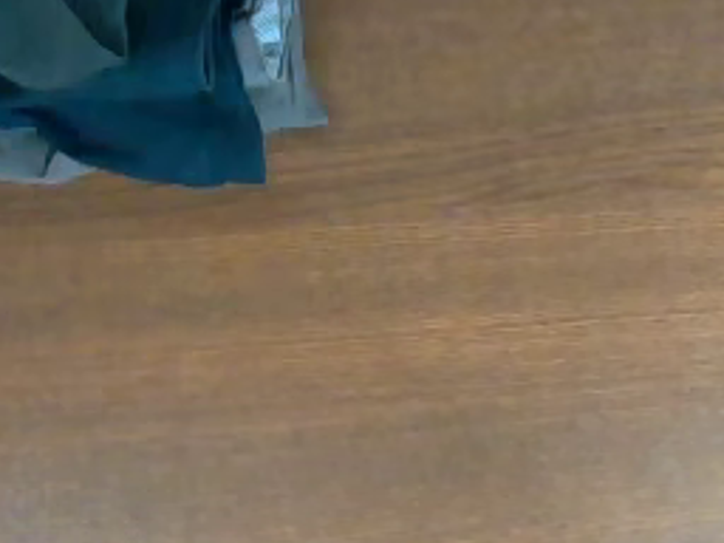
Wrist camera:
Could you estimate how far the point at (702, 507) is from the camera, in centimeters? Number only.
42.6
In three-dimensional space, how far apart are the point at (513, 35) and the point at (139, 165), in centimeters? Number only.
19.3
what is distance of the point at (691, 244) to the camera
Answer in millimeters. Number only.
447
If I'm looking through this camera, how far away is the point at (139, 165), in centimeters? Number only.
41.4
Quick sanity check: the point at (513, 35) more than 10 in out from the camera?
Yes
